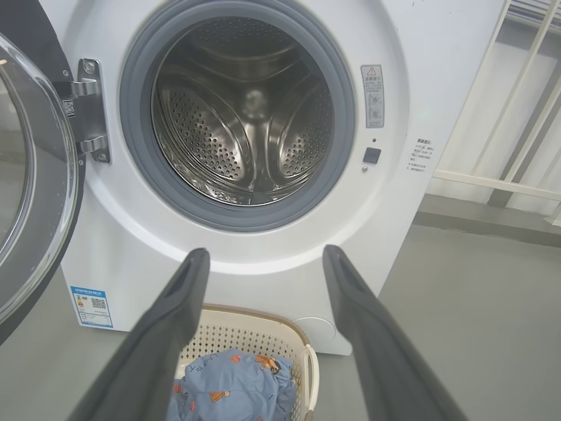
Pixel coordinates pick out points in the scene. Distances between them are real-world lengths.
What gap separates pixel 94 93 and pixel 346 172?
356 millimetres

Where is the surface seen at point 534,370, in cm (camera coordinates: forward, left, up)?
(68.1, -60.6, -38.2)

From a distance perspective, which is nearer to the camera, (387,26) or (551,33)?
(387,26)

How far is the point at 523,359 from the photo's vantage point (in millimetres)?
707

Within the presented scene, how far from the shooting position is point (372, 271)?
1.621 ft

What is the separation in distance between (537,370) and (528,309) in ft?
0.882

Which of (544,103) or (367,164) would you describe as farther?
(544,103)

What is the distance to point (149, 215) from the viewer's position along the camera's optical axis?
0.452m

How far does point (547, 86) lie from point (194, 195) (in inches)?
60.21

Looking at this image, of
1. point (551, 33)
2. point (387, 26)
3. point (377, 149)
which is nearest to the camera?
point (387, 26)

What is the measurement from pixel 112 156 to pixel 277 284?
329 millimetres

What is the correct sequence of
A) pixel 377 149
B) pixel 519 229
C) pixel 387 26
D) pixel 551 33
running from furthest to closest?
1. pixel 519 229
2. pixel 551 33
3. pixel 377 149
4. pixel 387 26

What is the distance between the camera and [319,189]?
0.441 meters

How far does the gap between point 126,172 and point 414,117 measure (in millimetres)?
407

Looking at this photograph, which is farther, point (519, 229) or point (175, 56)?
point (519, 229)

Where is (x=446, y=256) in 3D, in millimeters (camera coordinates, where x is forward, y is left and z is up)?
(1090, -618, -172)

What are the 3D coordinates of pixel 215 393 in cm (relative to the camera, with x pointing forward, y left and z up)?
(42.1, 9.4, -26.6)

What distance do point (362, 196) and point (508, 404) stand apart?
0.565 meters

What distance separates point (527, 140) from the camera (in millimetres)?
1268

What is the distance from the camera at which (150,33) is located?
0.330 m

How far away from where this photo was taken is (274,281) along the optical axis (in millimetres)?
504

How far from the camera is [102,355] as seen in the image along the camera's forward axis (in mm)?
535

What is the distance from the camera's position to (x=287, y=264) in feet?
1.620
